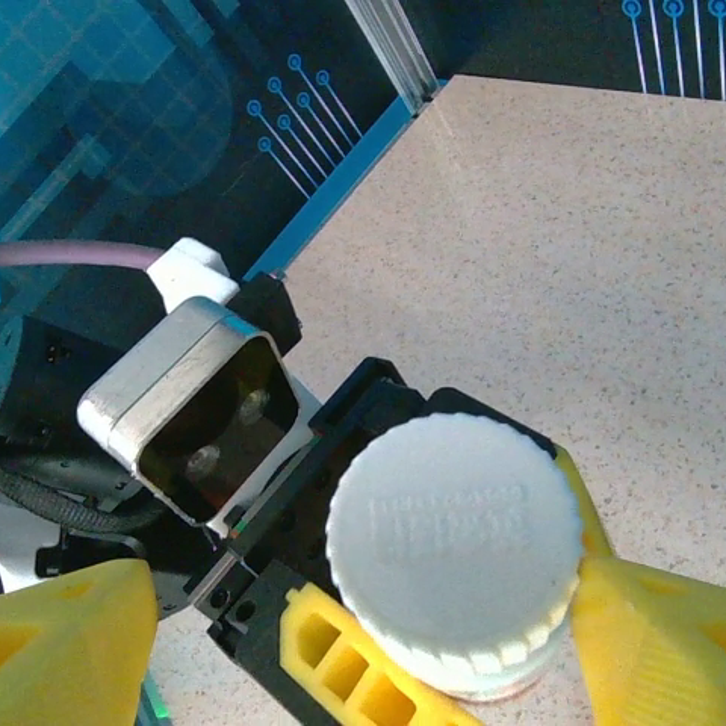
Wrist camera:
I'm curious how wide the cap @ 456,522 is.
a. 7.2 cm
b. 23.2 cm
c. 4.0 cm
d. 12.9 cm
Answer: c
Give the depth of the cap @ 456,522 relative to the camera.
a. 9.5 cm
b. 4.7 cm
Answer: a
